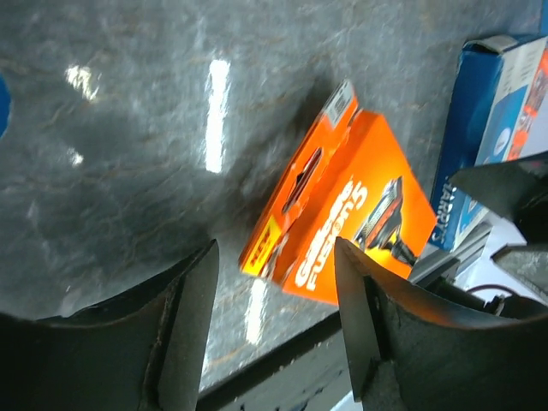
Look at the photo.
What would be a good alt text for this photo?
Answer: A black two-fingered gripper reaches toward an orange box on a shiny grey surface, with a blue box off to the side.
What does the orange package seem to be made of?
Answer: It seems to be made of thin printed cardboard.
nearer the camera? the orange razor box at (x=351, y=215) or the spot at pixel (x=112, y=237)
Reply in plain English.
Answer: Should be the spot at pixel (x=112, y=237).
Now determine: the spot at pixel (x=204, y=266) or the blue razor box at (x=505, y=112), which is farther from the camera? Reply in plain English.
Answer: The blue razor box at (x=505, y=112), by depth.
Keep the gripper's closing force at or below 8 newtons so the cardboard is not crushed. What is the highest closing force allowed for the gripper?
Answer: The highest closing force allowed is 8 newtons.
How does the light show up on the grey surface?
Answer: As bright, streaky reflections
